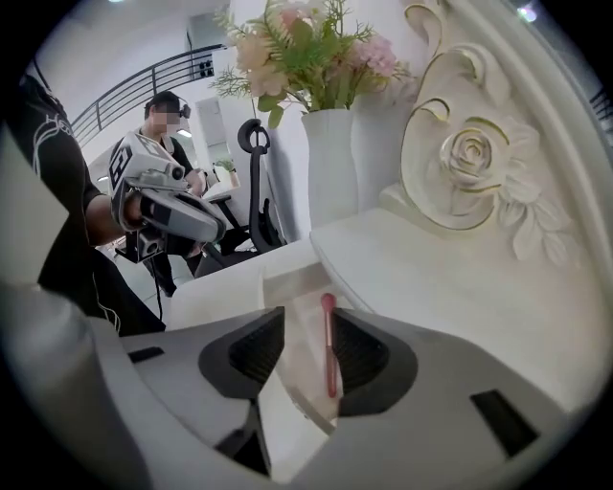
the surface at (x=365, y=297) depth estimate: 10.1 centimetres
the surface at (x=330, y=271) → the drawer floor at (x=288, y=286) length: 7.3 centimetres
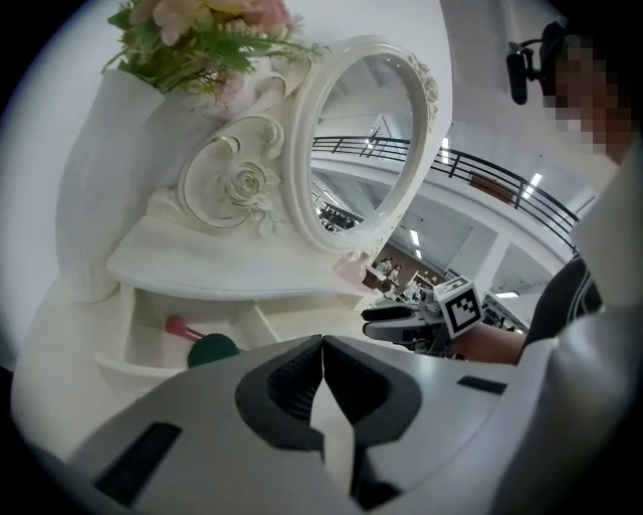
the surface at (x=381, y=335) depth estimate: 23.1 centimetres
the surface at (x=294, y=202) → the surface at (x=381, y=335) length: 28.1 centimetres
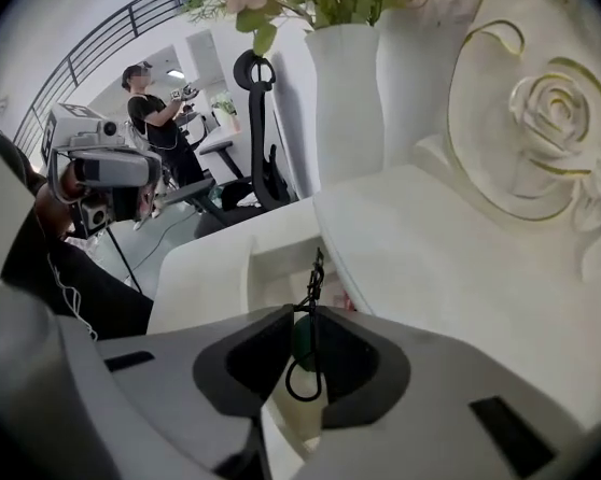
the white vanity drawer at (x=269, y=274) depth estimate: 17.6 centimetres
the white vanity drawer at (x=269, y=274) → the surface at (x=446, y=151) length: 21.5 centimetres
